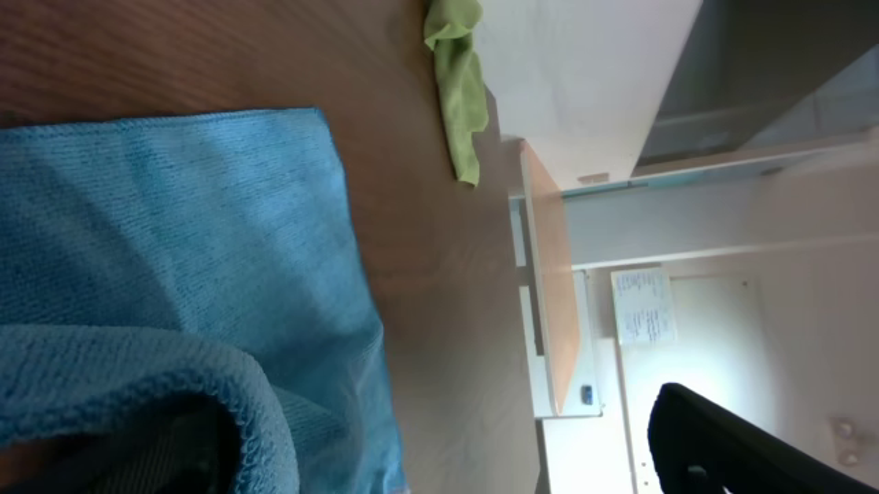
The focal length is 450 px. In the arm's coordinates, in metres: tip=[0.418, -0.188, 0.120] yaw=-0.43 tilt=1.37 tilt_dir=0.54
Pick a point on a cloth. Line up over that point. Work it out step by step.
Cloth: at (184, 288)
Spot straight below the gripper: (38, 421)
Gap right in the picture ~ 0.031 m
Gap up in the picture ~ 0.054 m
Picture right, in the arm's axes = (cos(yaw), sin(yaw)) = (cos(-0.43), sin(-0.43)) = (0.909, -0.417)
Picture up, in the arm's axes = (-sin(yaw), cos(yaw)) = (0.417, 0.909)
Move = gap right * picture right + gap up * picture up = 0.031 * (0.909, -0.417) + 0.054 * (0.417, 0.909) = (0.051, 0.036) m
Target = tip + move = (0.418, -0.188) + (0.051, 0.036) = (0.469, -0.152) m
Distance to move = sqrt(0.051**2 + 0.036**2) = 0.062 m
Lined up to begin with (within 0.02 m)? 0.062 >= 0.02, so no
